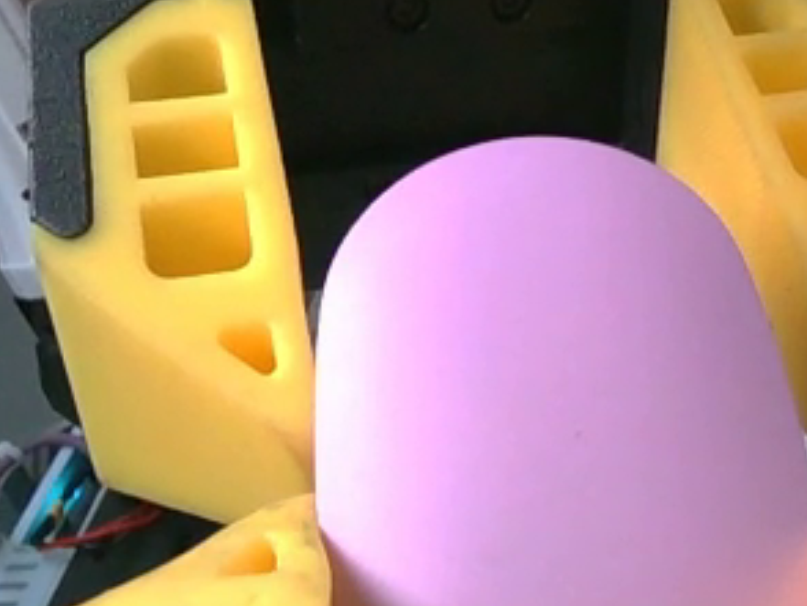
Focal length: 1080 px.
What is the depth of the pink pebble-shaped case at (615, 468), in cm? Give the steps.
True size ~ 3.8 cm
Endpoints: (322, 518), (799, 438)
Size in the image = sqrt((799 - 322)**2 + (518 - 438)**2) = 484 px
Depth = focal length * true size / size in the image = 1080 * 3.8 / 484 = 8.5 cm
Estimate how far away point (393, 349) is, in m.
0.090
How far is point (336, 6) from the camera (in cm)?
16.1
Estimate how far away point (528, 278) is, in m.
0.093
